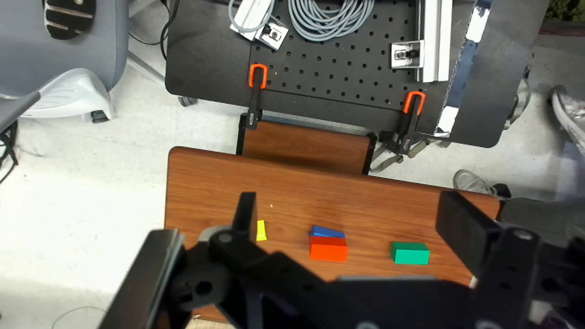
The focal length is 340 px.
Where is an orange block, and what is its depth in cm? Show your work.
Pixel: (328, 248)
Opposite edges: (309, 248), (347, 250)
Apparent size = sqrt((347 - 309)**2 + (250 - 248)**2) = 38 px
Physical size ~ 6.5 cm
Depth = focal length * physical size / apparent size = 340 * 6.5 / 38 = 58.2 cm
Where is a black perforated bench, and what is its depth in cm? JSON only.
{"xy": [329, 68], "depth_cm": 55.6}
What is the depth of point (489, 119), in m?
0.572
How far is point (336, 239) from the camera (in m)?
0.603
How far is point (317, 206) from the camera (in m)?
0.610
